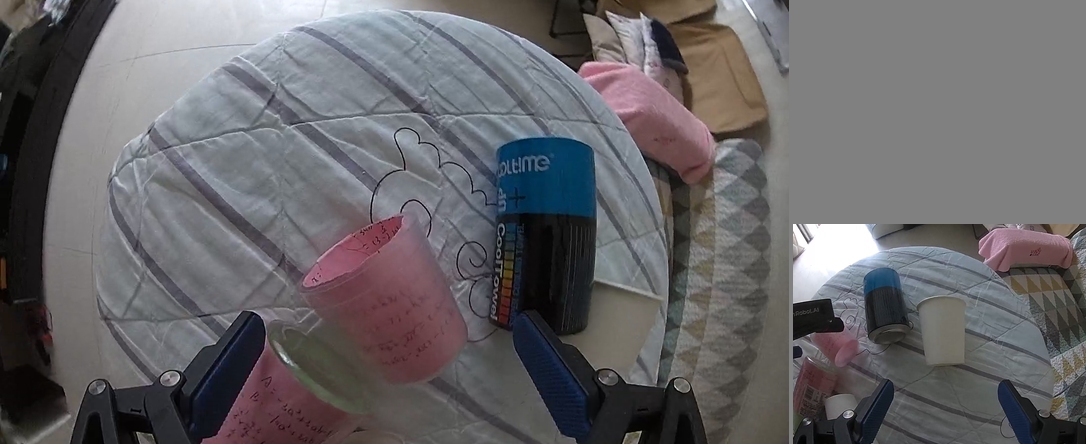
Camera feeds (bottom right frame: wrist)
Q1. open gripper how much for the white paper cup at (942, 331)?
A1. 60 mm.

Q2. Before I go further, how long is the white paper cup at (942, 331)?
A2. 91 mm.

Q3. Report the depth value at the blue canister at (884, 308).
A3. 208 mm.

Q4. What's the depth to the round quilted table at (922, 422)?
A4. 215 mm.

